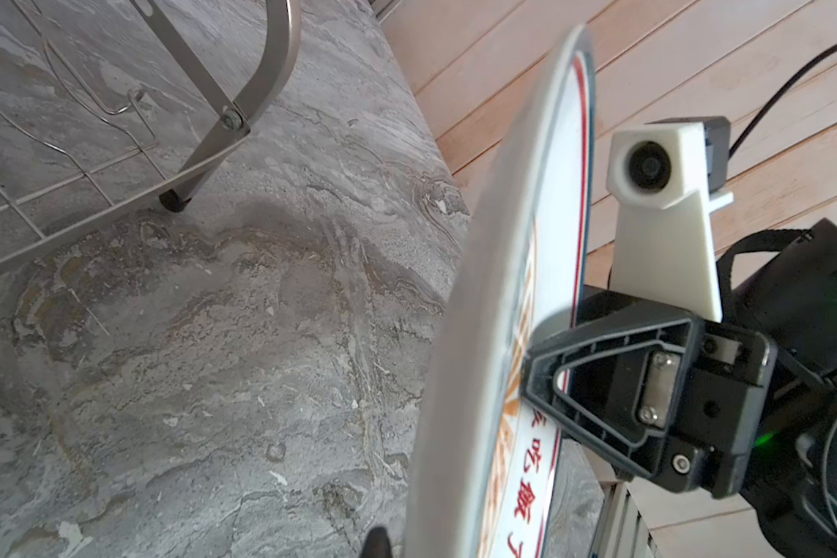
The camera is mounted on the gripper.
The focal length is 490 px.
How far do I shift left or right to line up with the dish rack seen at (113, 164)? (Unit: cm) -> 16.8 cm to the left
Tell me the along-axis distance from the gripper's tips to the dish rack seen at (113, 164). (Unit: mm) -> 206 mm
